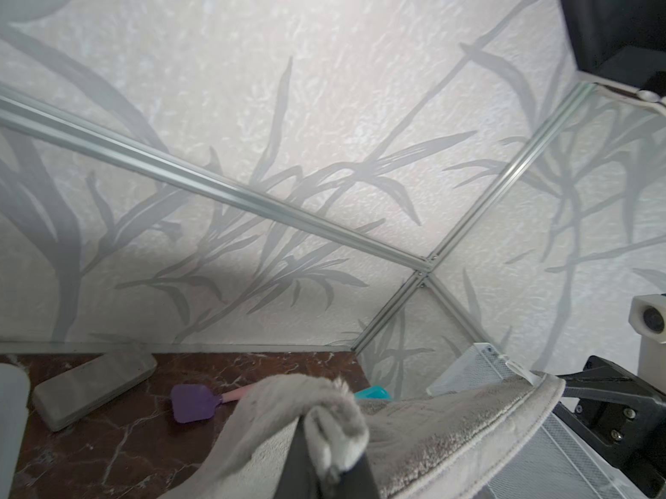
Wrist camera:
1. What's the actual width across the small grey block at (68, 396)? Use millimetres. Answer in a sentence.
The estimated width of the small grey block at (68, 396) is 72 mm.
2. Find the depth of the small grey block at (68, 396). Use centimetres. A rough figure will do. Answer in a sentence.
From the lens, the small grey block at (68, 396) is about 45 cm away.
